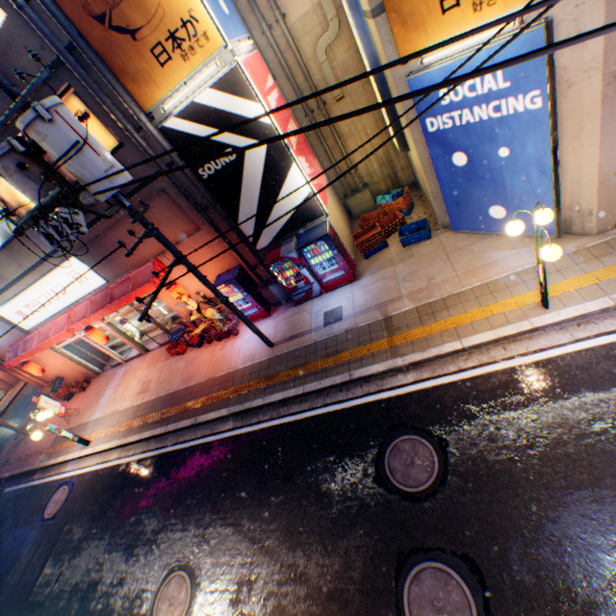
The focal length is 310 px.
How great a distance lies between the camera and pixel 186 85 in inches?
293

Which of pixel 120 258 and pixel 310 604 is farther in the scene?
pixel 120 258

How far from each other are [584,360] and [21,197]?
16674mm

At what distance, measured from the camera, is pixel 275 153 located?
8.30 m

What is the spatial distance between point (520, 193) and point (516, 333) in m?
3.25

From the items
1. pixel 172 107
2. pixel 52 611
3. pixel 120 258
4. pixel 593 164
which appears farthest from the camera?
pixel 120 258

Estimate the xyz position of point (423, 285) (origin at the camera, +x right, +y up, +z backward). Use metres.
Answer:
(3.26, 0.64, -8.66)

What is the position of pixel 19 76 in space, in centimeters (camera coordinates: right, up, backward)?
(-499, 401, -534)

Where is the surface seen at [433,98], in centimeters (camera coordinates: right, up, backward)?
(275, 458, -674)

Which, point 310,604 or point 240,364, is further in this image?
point 240,364

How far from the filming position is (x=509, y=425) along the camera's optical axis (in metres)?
5.62

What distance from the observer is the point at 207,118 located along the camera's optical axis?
7.80 metres

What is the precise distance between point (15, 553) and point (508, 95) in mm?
19444

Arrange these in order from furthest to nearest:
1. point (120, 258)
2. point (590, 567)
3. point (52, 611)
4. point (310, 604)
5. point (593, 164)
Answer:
1. point (120, 258)
2. point (52, 611)
3. point (593, 164)
4. point (310, 604)
5. point (590, 567)

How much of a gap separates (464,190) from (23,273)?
15575 millimetres

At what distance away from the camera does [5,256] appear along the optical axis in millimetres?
11297

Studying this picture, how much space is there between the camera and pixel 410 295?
8664 millimetres

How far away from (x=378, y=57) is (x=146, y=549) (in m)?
14.3

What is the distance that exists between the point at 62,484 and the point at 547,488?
51.7 feet

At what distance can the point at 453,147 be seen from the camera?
729 centimetres

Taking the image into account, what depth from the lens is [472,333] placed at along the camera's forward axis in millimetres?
6953

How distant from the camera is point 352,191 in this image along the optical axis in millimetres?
12695
